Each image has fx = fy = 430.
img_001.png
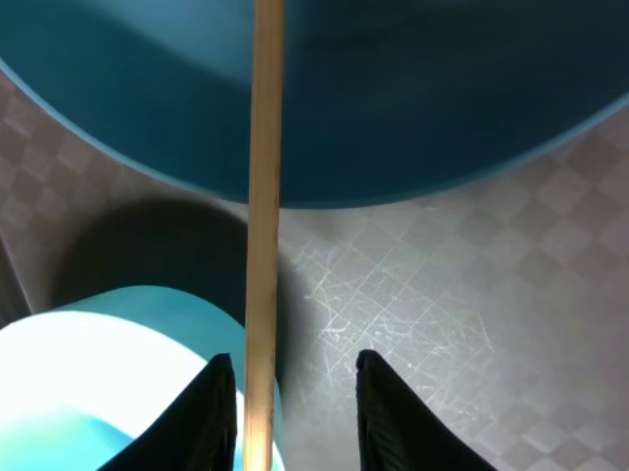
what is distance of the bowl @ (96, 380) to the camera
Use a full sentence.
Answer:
From where the picture was taken, the bowl @ (96, 380) is about 0.183 m away.
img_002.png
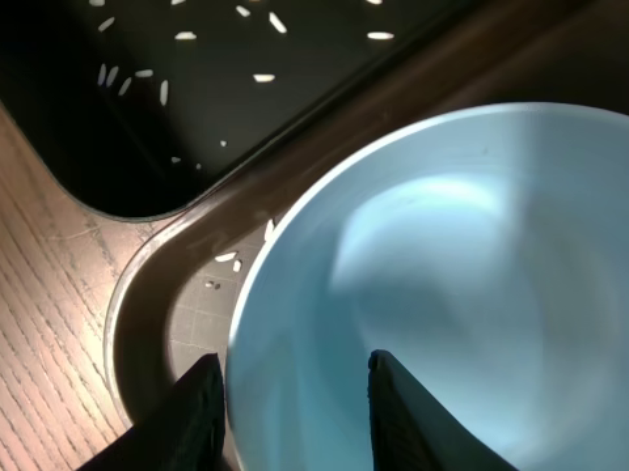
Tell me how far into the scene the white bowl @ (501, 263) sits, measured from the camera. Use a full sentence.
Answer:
Judging by eye, the white bowl @ (501, 263) is 0.126 m from the camera.
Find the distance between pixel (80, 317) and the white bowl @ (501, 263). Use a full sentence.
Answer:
Measured point to point, pixel (80, 317) and the white bowl @ (501, 263) are 0.140 m apart.
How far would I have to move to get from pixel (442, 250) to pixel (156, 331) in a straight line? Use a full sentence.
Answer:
Taking depth into account, pixel (442, 250) and pixel (156, 331) are 0.095 m apart.
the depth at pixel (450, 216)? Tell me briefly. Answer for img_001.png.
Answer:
Looking through the camera, pixel (450, 216) is about 0.148 m away.
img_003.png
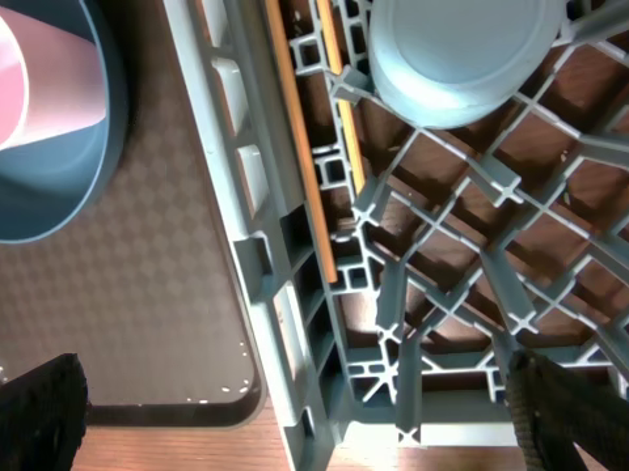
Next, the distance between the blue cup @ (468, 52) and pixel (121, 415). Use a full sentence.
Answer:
The straight-line distance between the blue cup @ (468, 52) and pixel (121, 415) is 0.382 m.
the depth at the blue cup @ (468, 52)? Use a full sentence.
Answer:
The range from the camera to the blue cup @ (468, 52) is 0.135 m.
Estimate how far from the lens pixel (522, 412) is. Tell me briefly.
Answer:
The z-distance from the camera to pixel (522, 412) is 0.094 m.
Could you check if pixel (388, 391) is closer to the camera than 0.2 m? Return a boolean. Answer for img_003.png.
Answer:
false
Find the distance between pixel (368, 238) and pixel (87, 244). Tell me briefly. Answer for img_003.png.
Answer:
The straight-line distance between pixel (368, 238) and pixel (87, 244) is 0.218 m.
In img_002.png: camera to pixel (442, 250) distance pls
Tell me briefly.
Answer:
The camera depth at pixel (442, 250) is 0.126 m.
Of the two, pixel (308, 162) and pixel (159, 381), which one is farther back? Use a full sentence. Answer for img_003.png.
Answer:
In terms of distance to the camera, between pixel (308, 162) and pixel (159, 381) the larger belongs to pixel (159, 381).
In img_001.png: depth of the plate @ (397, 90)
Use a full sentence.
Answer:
Relative to the camera, the plate @ (397, 90) sits at a depth of 0.131 m.
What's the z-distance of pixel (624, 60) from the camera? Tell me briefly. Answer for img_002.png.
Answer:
The picture puts pixel (624, 60) at a depth of 0.127 m.
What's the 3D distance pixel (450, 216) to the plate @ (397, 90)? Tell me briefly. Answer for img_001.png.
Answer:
From pixel (450, 216) to the plate @ (397, 90) it is 0.046 m.
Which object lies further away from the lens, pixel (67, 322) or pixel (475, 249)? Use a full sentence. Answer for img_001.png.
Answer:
Of pixel (67, 322) and pixel (475, 249), the camera is farther from pixel (475, 249).
